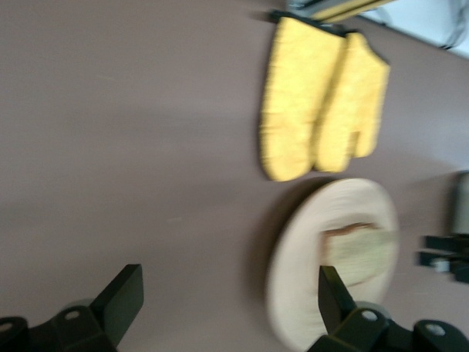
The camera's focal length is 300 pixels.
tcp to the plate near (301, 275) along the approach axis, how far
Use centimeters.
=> 32.8 centimeters
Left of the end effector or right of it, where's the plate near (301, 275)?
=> right
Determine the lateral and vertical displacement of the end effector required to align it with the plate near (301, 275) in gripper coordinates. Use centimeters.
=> 9.8 centimeters right, 14.4 centimeters down
